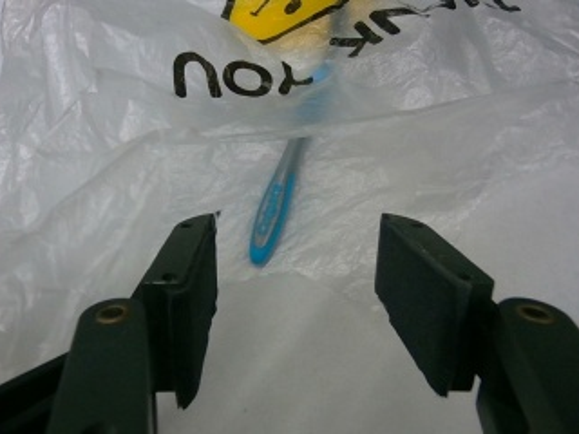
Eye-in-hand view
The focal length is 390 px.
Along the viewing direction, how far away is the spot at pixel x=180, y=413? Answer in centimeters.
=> 15.4 cm.
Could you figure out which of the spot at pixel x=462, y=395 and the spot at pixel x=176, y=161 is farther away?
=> The spot at pixel x=176, y=161.
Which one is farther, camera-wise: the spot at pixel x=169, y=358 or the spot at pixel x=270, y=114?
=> The spot at pixel x=270, y=114.
